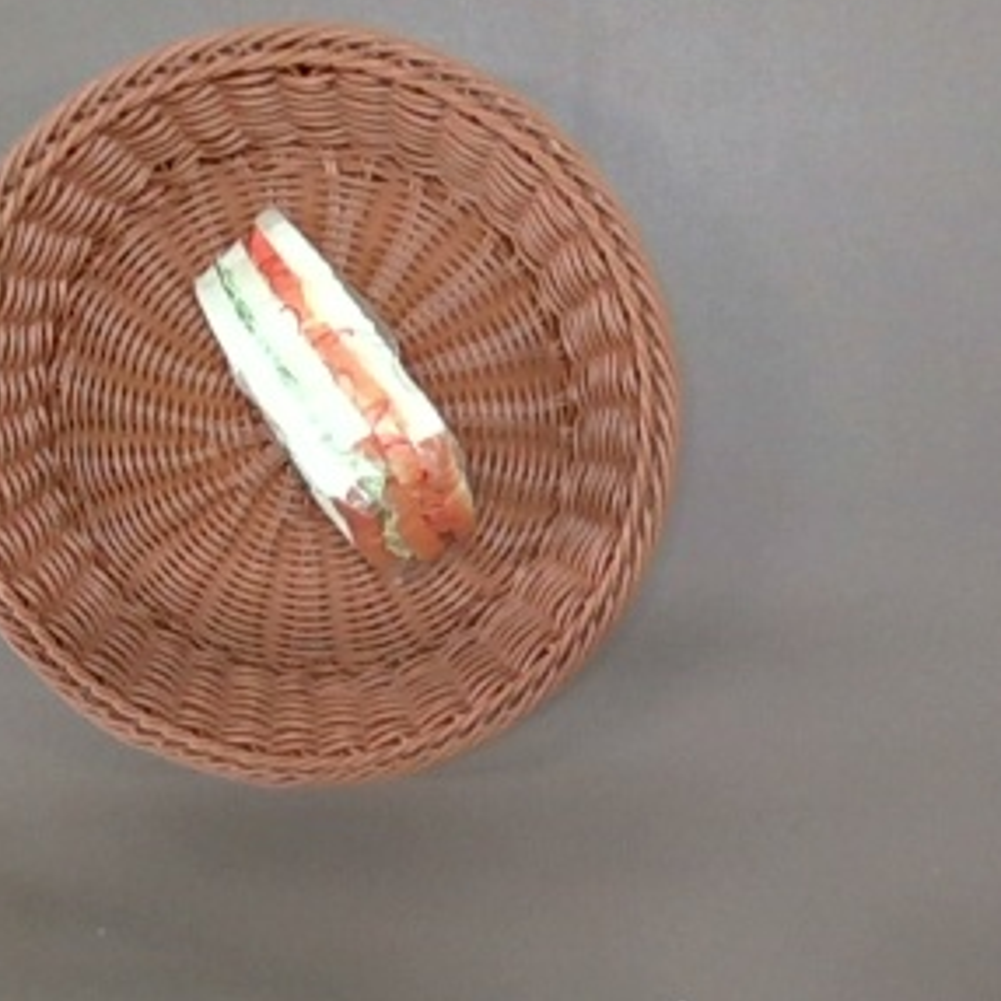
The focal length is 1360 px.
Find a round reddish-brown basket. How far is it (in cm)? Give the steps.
Pixel: (141, 544)
Endpoints: (301, 26), (301, 782)
Apparent size = 782 - 26 = 756 px
Actual size ~ 29.1 cm
Depth = focal length * actual size / apparent size = 1360 * 29.1 / 756 = 52.3 cm
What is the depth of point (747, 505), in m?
0.589
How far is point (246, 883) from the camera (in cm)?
62.8
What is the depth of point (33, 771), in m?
0.615
